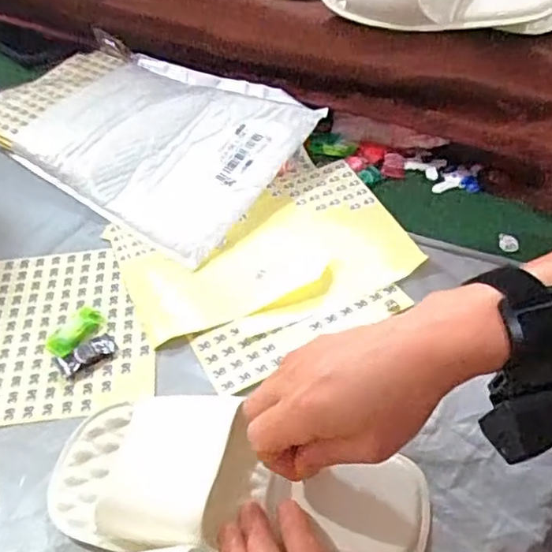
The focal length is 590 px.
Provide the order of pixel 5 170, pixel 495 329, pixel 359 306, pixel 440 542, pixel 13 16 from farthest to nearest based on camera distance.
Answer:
pixel 13 16 > pixel 5 170 > pixel 359 306 > pixel 440 542 > pixel 495 329

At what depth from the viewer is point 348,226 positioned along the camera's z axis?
53.6 cm

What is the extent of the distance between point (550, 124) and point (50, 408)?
1.496 ft

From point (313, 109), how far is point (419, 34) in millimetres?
119

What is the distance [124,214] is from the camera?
1.831 ft

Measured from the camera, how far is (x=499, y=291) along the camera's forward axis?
1.075 ft

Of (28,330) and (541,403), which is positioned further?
(28,330)

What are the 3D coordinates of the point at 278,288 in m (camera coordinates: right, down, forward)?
(0.002, 0.010, 0.495)

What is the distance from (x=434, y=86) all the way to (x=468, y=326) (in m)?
0.300

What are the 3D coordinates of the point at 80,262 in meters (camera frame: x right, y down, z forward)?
(-0.176, -0.012, 0.527)

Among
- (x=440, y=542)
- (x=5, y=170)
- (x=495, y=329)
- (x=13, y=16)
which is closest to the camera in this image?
(x=495, y=329)

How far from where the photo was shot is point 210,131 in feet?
1.959

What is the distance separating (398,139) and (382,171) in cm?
4.1

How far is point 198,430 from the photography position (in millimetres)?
385

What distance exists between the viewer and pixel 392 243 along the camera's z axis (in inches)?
20.34

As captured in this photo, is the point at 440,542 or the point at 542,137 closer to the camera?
the point at 440,542

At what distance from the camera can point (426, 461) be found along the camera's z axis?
0.389 meters

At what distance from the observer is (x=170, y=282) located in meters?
0.504

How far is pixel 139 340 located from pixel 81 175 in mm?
210

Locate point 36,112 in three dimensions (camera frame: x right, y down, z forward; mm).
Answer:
(-263, -180, 642)

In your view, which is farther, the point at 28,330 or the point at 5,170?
the point at 5,170

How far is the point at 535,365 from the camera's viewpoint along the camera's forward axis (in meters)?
0.322

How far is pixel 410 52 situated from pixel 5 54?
0.556 meters
